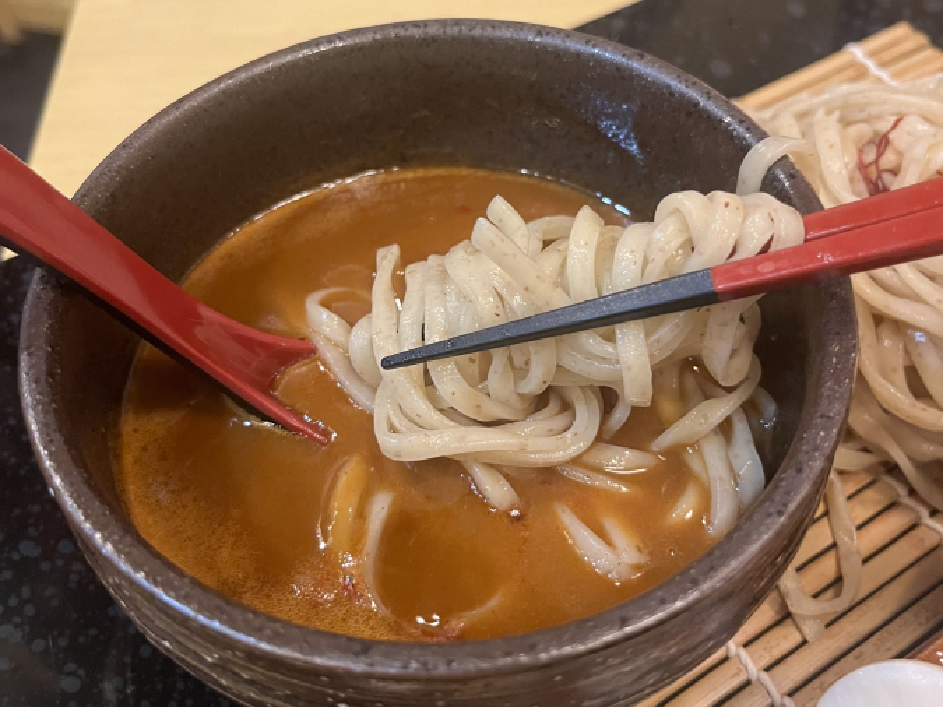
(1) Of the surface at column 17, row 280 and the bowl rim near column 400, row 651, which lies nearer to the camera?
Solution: The bowl rim near column 400, row 651 is nearer the lens.
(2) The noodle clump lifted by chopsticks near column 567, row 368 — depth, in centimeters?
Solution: The depth is 20.3 cm.
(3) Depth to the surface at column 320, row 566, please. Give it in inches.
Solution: Its depth is about 7.8 in.
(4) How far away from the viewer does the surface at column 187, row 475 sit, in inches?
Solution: Its depth is about 8.3 in.
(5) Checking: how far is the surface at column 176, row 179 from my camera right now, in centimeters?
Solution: 22.6 cm, roughly.
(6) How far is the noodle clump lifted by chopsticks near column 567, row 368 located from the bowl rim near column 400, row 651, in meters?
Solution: The distance is about 0.065 m.
